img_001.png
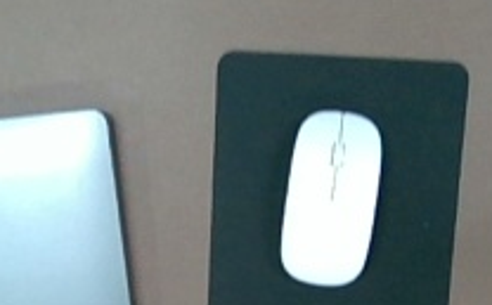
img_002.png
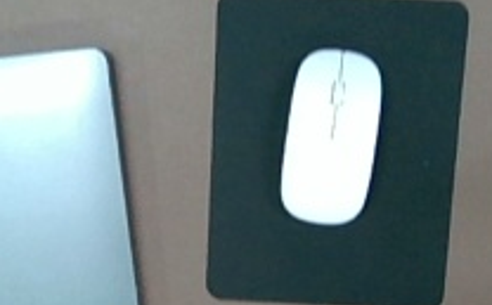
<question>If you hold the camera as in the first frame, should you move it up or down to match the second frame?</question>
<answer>down</answer>
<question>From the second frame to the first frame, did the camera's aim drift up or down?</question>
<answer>up</answer>
